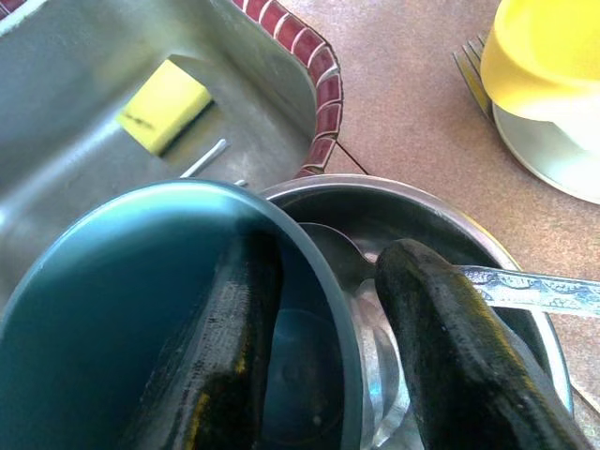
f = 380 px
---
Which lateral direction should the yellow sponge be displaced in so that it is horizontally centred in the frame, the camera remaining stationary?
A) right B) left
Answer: A) right
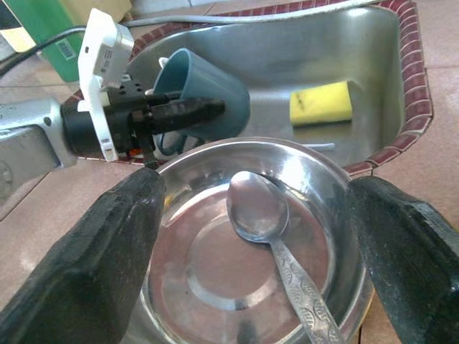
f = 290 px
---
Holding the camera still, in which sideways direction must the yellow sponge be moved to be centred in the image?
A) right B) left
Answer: B) left
